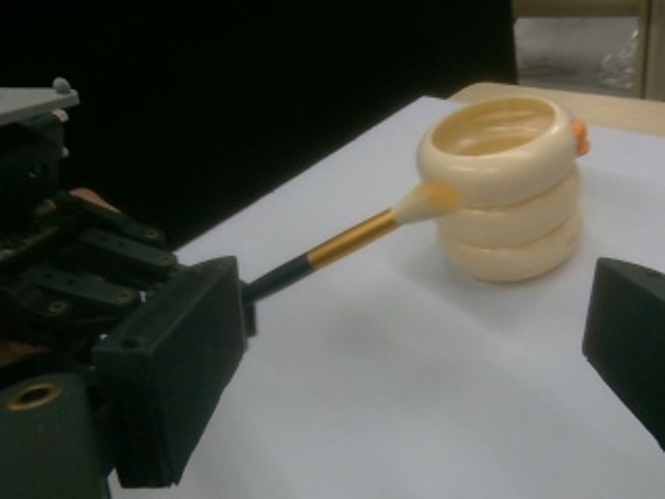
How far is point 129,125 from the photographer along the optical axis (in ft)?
2.818

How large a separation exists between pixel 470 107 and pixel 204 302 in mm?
284

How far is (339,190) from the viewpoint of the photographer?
1.591 ft

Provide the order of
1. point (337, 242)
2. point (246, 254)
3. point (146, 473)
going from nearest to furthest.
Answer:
point (146, 473)
point (337, 242)
point (246, 254)

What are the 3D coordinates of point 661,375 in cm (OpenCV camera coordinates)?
(5.7, 2.2, 7.3)

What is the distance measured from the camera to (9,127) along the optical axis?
7.74 inches

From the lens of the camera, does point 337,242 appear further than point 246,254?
No

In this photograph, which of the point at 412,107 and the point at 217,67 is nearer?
the point at 412,107

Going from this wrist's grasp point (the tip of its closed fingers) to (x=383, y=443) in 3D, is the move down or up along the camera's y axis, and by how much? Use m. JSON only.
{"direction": "down", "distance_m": 0.102}

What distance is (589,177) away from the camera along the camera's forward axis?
1.179 ft

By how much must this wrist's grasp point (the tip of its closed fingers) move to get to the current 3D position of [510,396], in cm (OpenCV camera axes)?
(8.0, 7.5, 13.2)

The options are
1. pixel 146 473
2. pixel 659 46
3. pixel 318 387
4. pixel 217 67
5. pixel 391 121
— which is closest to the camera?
pixel 146 473

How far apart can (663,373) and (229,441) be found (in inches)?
10.44

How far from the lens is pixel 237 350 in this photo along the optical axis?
0.093 meters

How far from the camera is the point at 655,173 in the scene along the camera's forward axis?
0.335 metres

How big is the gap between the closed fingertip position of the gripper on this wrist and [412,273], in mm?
240

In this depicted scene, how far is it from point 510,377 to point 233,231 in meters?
0.329

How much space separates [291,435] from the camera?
27.5cm

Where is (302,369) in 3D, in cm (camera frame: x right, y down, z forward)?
(-2.0, 8.2, 31.3)

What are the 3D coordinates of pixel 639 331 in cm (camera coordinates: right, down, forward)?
(5.6, 1.5, 7.8)

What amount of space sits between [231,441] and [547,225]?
0.238 m

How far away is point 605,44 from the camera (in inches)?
83.24

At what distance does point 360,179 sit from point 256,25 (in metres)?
0.577

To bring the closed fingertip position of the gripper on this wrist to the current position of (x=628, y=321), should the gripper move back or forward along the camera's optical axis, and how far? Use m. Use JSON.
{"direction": "back", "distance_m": 0.030}

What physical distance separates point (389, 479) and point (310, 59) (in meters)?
0.906

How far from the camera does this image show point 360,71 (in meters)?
1.030

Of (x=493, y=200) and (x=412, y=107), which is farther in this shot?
(x=412, y=107)
